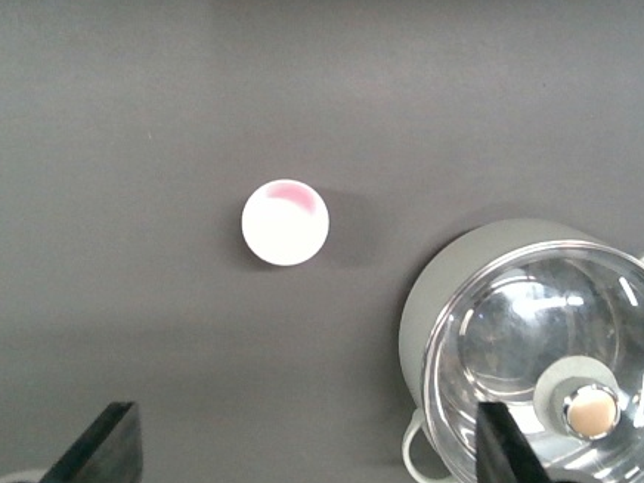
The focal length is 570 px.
the spot at pixel <358, 263> camera depth - 0.605 meters
distance camera to the spot at pixel <126, 300> - 0.606 meters
the spot at pixel <337, 127> depth (from camera) - 0.581 meters
range to the spot at pixel <361, 380> - 0.626 meters
the spot at pixel <417, 55> camera distance - 0.570 meters
the spot at pixel <610, 158> distance from viewpoint - 0.591 meters
depth reading for the spot at pixel <242, 389> - 0.625 meters
spatial distance the spot at pixel <358, 263> to the spot at pixel <417, 55> - 0.222 meters
